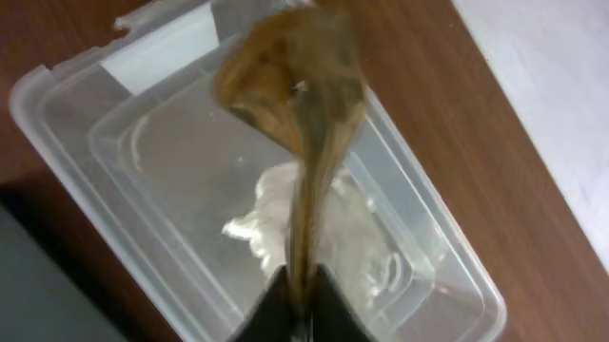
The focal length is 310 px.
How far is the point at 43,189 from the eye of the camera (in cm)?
26.2

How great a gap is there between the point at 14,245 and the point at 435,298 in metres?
0.404

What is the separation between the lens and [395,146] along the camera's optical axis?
1.025 ft

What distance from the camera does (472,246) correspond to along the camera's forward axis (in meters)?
0.355

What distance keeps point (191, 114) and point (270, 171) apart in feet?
0.298

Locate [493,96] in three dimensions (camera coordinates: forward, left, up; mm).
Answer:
(366, -224, 90)

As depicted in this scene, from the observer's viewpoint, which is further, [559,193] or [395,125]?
[559,193]

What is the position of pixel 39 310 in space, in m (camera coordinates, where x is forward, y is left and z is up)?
(0.258, 0.224, -0.116)

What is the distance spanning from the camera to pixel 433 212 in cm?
33.4

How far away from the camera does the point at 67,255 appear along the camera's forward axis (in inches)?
10.37

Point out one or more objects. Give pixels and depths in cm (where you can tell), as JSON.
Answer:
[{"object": "wrapper", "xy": [295, 95]}, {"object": "white napkin", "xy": [319, 228]}, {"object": "tub", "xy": [114, 161], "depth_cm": 27.2}]

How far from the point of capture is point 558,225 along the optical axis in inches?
15.11

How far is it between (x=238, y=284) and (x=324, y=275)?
0.759ft

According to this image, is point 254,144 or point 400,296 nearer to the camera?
point 254,144

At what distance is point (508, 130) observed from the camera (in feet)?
1.216

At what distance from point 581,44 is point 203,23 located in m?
0.322

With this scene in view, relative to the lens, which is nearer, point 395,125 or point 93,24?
point 93,24

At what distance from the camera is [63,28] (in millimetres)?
267
